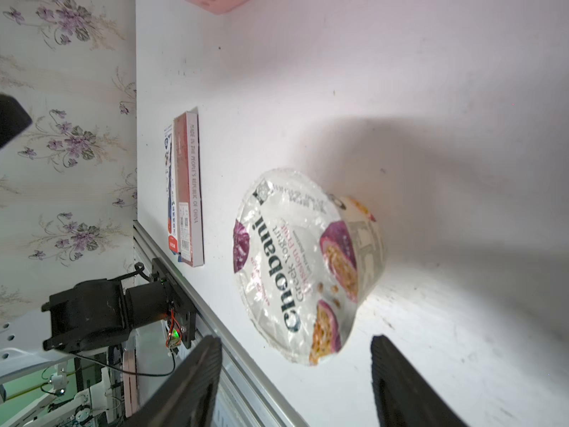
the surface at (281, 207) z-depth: 11.2 cm.
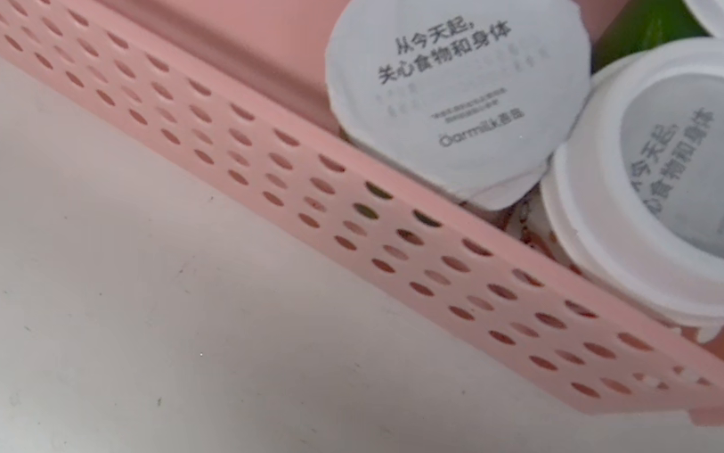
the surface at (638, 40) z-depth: 25.4 cm.
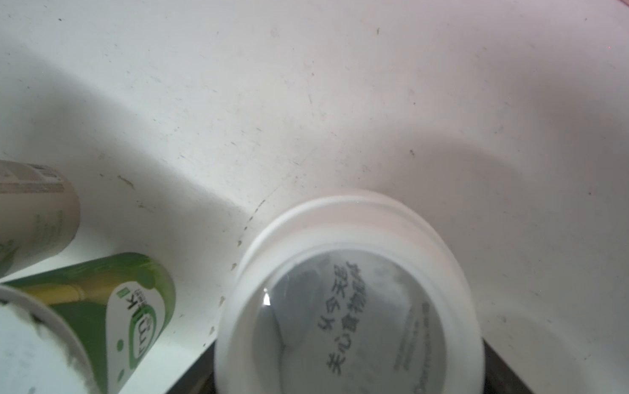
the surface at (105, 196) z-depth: 16.3 cm.
